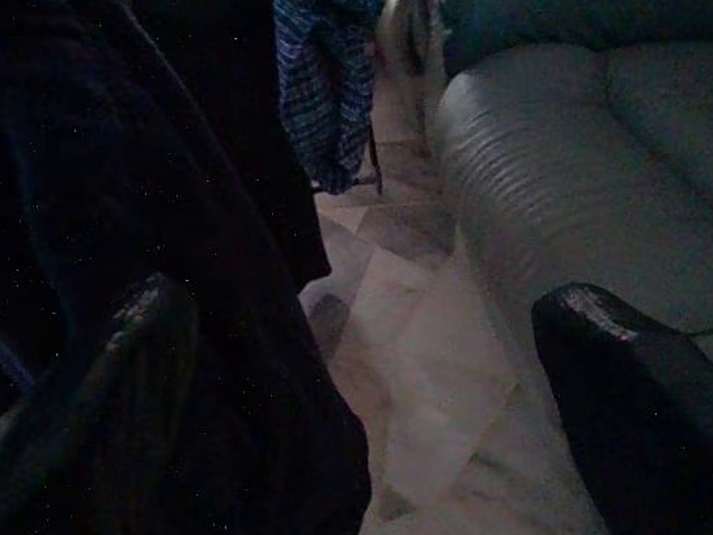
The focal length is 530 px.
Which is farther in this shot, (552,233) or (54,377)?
(552,233)

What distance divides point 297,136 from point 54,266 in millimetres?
609

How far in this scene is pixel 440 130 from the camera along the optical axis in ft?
2.580

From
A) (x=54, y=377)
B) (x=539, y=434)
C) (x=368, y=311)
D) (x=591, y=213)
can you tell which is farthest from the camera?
(x=368, y=311)

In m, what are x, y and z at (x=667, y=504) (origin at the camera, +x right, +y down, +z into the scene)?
(0.038, 0.029, 0.066)

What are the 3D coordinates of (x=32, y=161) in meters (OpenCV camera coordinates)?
(-0.072, -0.023, 0.113)

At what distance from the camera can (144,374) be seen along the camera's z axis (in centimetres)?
7.4

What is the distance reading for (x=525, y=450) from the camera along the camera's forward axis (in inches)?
32.07

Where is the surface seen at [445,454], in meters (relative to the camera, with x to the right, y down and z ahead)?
(0.138, 0.292, 0.827)

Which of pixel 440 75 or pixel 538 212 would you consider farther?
pixel 440 75

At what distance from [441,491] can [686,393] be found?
79.8cm

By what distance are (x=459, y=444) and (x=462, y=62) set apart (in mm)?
590

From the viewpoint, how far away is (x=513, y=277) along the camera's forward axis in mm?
552

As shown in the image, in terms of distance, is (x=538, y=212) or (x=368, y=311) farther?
(x=368, y=311)

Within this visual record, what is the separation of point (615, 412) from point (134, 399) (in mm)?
67

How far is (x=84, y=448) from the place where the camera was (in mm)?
59

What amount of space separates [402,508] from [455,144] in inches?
20.92

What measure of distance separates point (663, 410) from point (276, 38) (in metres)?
0.614

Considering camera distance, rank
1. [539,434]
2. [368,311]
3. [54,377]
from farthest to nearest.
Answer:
[368,311] > [539,434] > [54,377]

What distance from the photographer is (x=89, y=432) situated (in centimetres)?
6.0

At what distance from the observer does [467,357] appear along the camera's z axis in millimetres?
932

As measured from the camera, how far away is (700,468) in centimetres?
6.1

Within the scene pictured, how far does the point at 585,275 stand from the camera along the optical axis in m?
0.483
